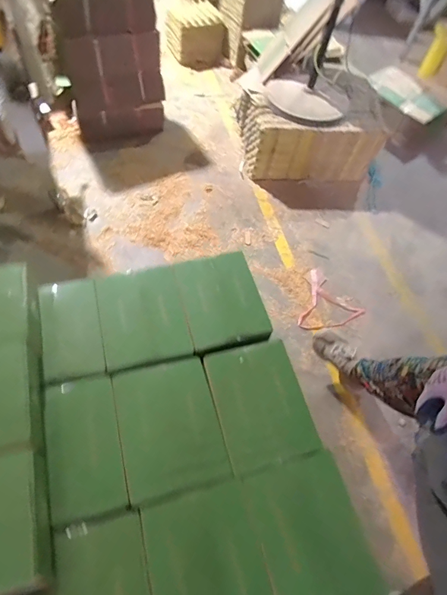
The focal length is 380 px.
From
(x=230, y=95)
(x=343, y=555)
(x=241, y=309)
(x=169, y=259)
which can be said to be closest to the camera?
(x=343, y=555)

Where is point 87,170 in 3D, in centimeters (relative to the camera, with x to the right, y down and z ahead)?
(-69.9, -65.6, 196.2)

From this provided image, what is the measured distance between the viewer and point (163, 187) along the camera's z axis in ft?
6.440

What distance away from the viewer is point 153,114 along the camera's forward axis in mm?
2194

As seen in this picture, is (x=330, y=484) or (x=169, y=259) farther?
(x=169, y=259)

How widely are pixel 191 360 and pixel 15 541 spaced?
1.390 ft

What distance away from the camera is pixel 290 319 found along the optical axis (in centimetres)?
154.8

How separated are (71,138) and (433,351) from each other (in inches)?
81.80

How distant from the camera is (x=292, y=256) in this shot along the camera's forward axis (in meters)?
1.732

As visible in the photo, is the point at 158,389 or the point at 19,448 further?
the point at 158,389

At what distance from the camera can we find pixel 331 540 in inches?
27.43

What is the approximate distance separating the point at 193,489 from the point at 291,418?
0.775ft

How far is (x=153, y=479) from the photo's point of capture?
70.8 centimetres

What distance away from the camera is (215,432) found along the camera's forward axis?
76.3cm

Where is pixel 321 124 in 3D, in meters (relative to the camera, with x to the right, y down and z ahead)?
(0.469, -0.823, 1.818)

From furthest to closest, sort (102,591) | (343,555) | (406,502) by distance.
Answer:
(406,502) > (343,555) > (102,591)

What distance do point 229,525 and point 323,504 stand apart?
0.181 metres

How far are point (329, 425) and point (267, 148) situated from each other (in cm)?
135.2

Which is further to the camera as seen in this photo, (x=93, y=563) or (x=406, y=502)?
(x=406, y=502)

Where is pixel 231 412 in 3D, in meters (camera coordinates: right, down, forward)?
(0.017, 0.238, 0.785)

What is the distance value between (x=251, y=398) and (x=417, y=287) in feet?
3.992

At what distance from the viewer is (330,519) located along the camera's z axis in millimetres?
713

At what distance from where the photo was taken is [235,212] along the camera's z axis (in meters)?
1.886
